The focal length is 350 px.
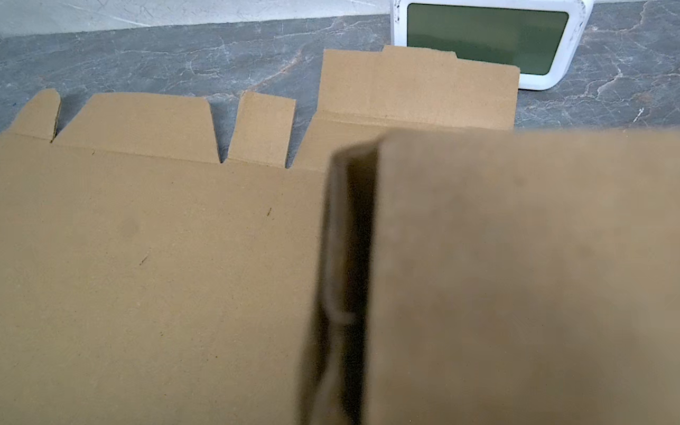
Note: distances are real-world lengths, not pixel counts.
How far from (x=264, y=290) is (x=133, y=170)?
15.1cm

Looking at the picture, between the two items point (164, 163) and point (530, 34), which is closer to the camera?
point (530, 34)

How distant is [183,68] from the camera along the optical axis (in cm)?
35.9

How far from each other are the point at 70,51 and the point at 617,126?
518 millimetres

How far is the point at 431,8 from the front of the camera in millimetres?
250

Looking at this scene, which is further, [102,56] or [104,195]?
[102,56]

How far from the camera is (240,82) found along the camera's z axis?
335 mm

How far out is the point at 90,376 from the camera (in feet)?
0.664

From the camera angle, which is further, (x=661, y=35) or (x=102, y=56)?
(x=102, y=56)

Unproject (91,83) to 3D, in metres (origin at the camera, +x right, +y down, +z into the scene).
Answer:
(-0.232, -0.113, 0.367)

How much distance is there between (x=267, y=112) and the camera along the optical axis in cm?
27.0

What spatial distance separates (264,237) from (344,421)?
0.585ft

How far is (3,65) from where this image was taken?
0.409 meters

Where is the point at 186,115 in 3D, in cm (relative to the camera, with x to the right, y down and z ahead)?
(-11.6, -7.0, 29.1)

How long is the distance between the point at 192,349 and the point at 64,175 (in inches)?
7.34

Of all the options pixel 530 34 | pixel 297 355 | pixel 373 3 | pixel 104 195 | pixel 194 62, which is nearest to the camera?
pixel 297 355

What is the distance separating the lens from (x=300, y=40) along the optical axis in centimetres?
35.9

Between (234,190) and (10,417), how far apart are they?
6.26 inches

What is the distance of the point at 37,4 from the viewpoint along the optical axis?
44.6 centimetres

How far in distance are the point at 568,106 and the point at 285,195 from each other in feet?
0.740

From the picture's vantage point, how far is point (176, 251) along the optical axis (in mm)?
240

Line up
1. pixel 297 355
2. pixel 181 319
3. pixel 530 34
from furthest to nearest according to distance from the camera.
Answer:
pixel 530 34 > pixel 181 319 > pixel 297 355

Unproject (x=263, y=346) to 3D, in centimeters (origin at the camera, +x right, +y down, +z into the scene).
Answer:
(-4.0, 6.8, 19.5)
